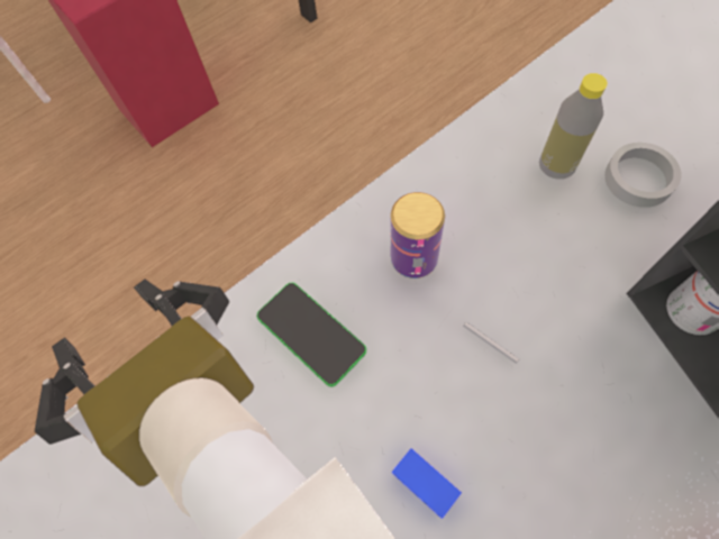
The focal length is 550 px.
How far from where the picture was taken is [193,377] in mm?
290

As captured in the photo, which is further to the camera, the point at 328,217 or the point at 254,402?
the point at 328,217

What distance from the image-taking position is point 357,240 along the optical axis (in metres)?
0.790

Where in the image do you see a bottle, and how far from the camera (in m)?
(574, 128), 0.716 m

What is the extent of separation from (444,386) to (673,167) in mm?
457

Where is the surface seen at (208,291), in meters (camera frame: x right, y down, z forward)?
(-0.101, 0.015, 0.368)

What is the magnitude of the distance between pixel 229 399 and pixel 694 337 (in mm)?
645

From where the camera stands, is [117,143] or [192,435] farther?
[117,143]

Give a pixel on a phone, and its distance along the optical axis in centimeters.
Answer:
(311, 334), 72.5 centimeters

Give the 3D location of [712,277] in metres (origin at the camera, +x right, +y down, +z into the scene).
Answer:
(0.371, 0.009, 0.579)

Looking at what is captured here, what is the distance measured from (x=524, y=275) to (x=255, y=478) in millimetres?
599

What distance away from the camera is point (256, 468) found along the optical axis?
227 mm

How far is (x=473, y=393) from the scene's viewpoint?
0.689 meters

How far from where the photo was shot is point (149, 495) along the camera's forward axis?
0.658 metres

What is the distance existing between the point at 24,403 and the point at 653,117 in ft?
5.580

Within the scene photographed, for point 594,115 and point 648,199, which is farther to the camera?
point 648,199

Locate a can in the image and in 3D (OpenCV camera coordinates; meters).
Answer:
(416, 234), at (0.067, -0.042, 0.651)

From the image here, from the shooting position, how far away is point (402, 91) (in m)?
1.988

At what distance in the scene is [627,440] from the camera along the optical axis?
0.656 metres

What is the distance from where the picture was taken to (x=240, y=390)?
31.0 centimetres
